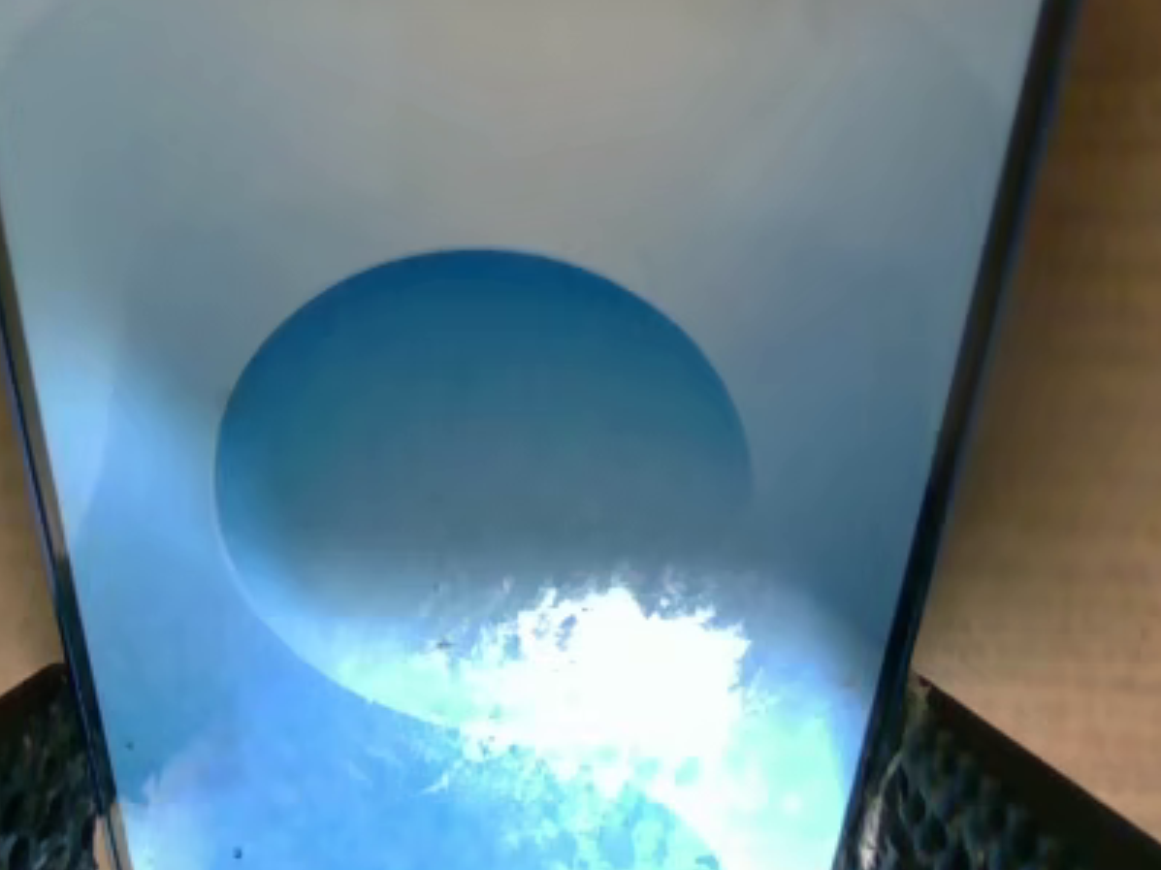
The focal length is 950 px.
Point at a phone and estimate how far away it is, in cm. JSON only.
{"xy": [499, 173], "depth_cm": 7.0}
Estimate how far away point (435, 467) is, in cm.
7.9
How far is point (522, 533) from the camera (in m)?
0.081
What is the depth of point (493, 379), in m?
0.076
